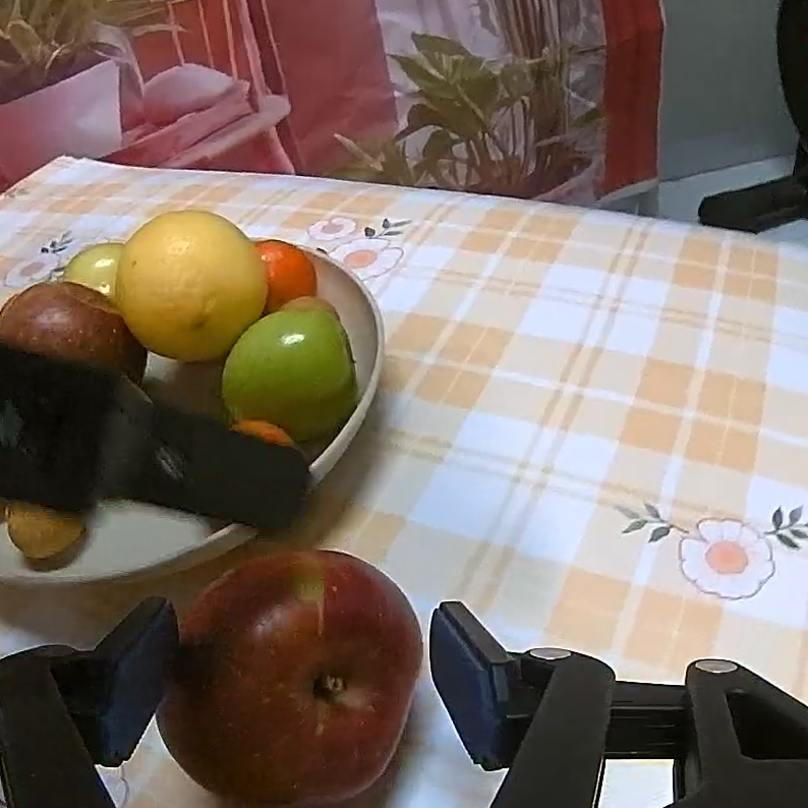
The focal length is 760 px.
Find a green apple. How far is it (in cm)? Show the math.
Pixel: (290, 372)
Edges: (235, 346), (358, 389)
Span in the image = sqrt((358 - 235)**2 + (389 - 346)**2) = 130 px
Actual span ~ 4.4 cm
Depth = focal length * actual span / span in the image = 760 * 4.4 / 130 = 25.7 cm
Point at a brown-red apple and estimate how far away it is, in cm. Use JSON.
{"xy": [66, 332], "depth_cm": 27.1}
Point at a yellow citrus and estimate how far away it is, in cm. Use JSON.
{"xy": [193, 286], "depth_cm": 25.8}
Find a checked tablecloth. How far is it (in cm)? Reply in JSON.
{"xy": [748, 393], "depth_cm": 24.8}
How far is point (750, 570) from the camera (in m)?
0.199
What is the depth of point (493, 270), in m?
0.339
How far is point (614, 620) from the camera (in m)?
0.201
